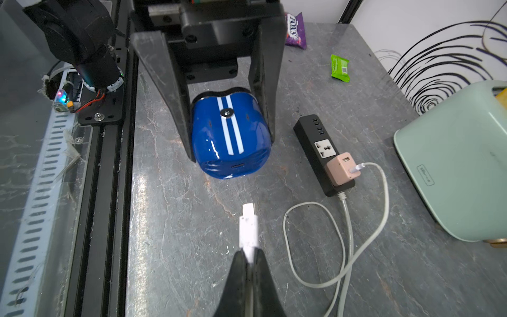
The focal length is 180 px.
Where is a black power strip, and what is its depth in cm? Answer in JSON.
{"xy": [315, 141], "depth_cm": 35.4}
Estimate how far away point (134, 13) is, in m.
0.113
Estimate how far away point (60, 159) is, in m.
0.290
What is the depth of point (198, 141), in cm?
11.6
